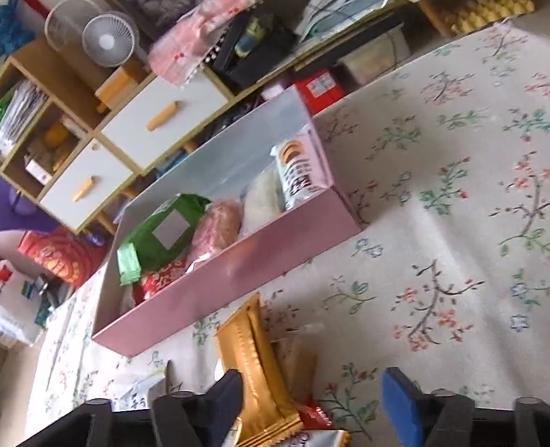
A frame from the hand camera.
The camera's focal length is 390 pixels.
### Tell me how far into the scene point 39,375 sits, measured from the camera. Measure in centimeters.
I'd estimate 44.9 cm.

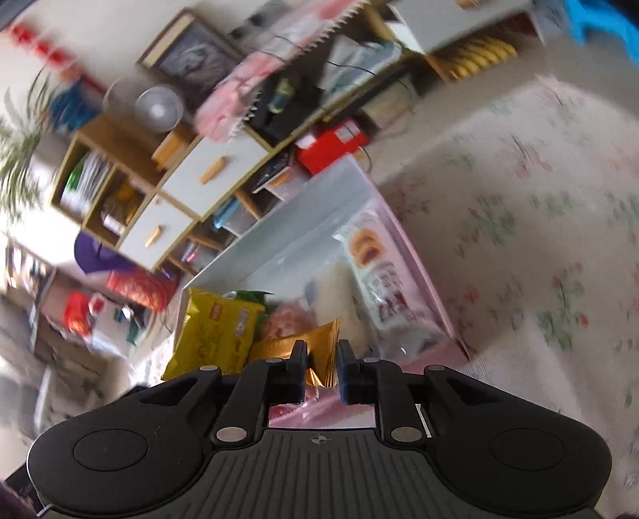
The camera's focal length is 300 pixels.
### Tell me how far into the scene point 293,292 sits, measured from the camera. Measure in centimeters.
I'd estimate 26.1 cm.

